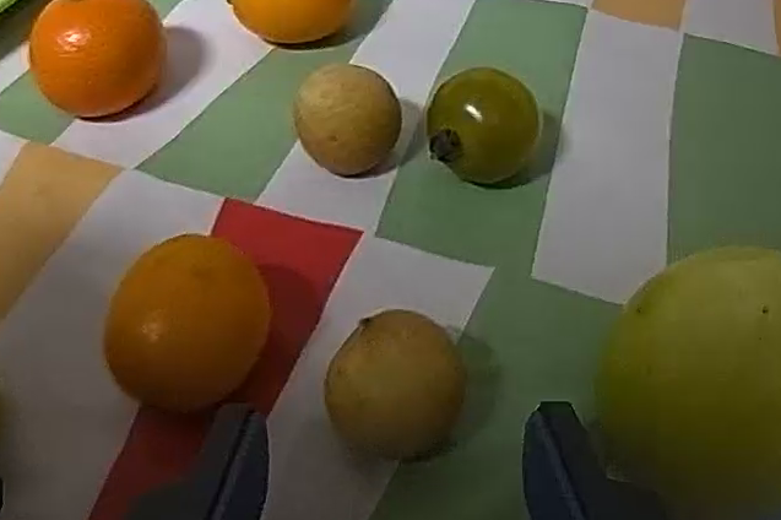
From where this photo was taken, how far away is the small tan fruit located at 394,384?
(a) 12.8cm (b) 6.7cm
(a)

Looking at the small tan fruit located at 394,384, how wide is it in centimeters?
2.4cm

How far back from the lens is the green fruit located at 735,357?
(a) 5.1cm (b) 22.5cm (c) 47.2cm (d) 10.8cm
(d)

